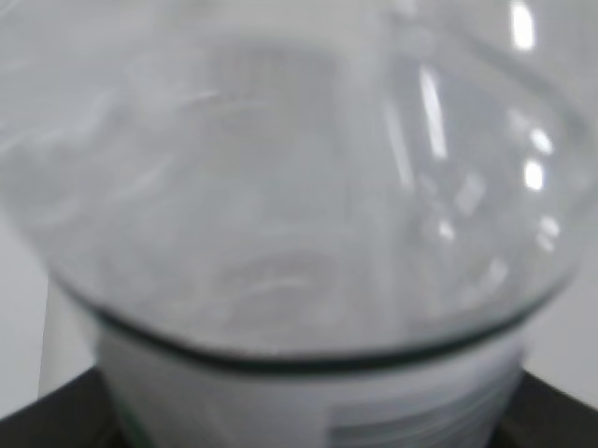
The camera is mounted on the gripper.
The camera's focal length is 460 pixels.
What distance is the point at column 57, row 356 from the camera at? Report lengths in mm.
408 millimetres
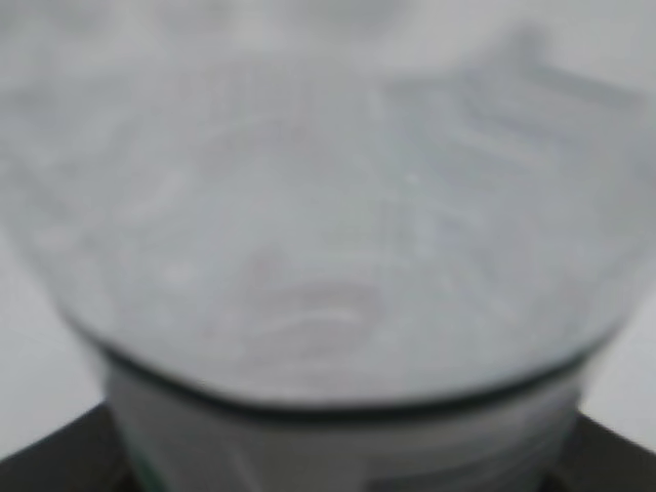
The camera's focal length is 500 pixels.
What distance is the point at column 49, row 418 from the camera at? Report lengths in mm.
259 millimetres
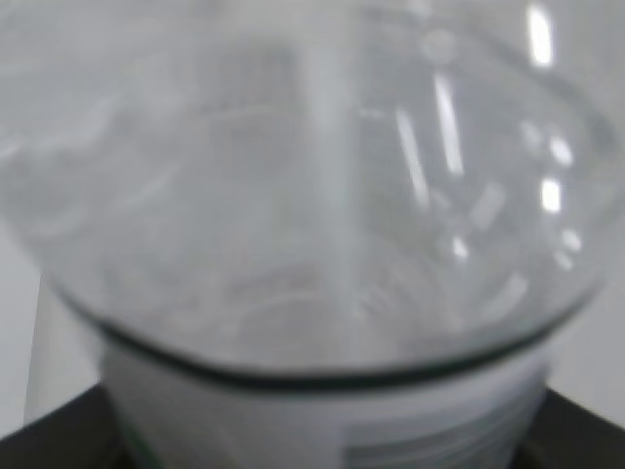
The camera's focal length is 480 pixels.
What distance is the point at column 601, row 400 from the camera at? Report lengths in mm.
321 millimetres
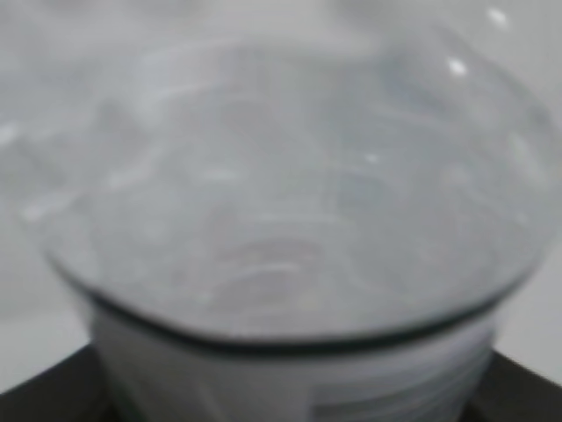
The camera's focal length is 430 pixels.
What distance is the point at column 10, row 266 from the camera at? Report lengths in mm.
290 millimetres
